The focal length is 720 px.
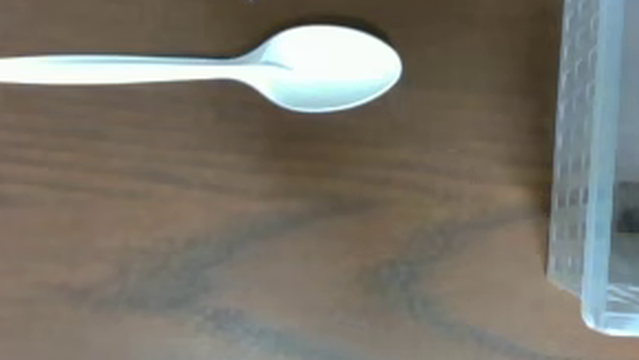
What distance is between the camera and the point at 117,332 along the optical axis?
0.311m

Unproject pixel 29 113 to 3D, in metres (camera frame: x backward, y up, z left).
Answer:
(-0.318, 0.028, 0.114)

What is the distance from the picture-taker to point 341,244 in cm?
31.1

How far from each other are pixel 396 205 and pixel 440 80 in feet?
0.194

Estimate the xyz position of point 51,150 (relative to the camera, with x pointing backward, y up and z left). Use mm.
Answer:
(-317, 12, 105)

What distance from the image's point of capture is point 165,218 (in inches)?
12.36

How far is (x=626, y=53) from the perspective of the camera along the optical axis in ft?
1.029

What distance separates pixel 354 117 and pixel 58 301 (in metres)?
0.139

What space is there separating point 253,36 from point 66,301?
0.430ft

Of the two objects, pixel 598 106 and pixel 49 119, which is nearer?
pixel 598 106

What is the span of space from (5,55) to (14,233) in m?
0.072

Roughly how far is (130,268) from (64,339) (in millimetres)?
36

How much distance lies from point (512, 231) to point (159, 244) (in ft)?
0.489

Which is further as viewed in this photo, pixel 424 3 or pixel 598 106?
pixel 424 3

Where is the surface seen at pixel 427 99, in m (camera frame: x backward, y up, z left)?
(-0.315, 0.036, -0.048)

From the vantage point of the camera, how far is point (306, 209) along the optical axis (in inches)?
12.32

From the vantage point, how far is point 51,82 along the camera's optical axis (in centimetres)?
31.9

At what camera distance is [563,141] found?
297 mm

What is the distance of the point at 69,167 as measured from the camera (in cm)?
31.6

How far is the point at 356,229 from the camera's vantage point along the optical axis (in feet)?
1.023

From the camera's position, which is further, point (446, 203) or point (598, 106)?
point (446, 203)
